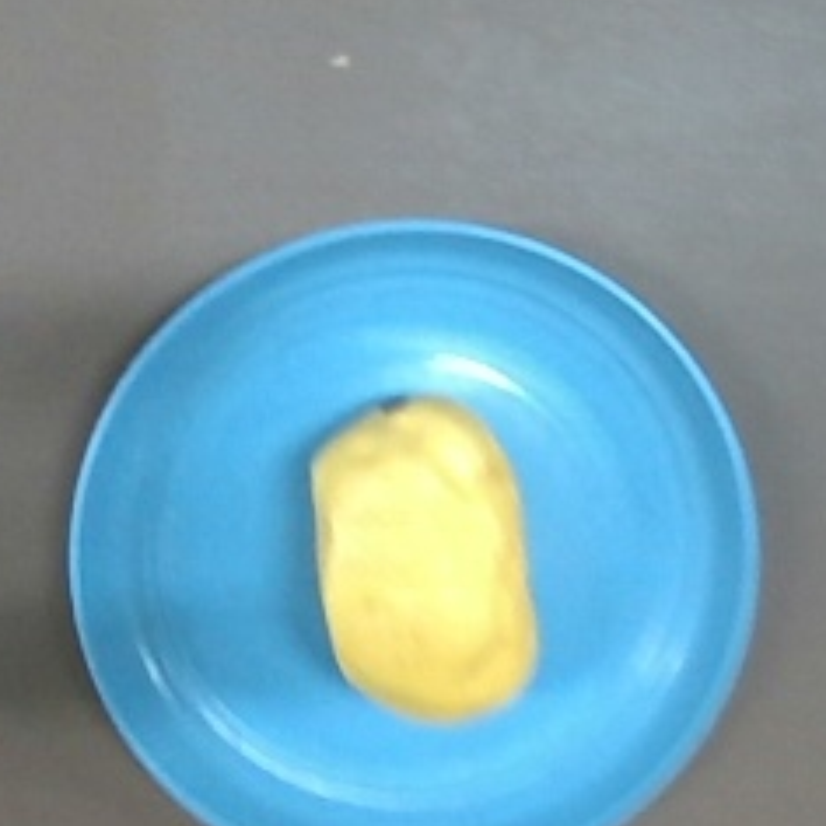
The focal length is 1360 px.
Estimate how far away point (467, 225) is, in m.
0.375
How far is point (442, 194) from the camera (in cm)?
39.3
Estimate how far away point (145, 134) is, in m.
0.387
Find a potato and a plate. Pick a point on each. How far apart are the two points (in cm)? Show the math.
Potato: at (428, 561), depth ≈ 36.2 cm
Plate: at (194, 512), depth ≈ 40.0 cm
Offset in the image plane ≈ 6.9 cm
Depth offset = 40.0 - 36.2 = 3.8 cm
Total distance = √(offset in the image plane² + depth offset²) = √(6.9² + 3.8²) = 7.9 cm
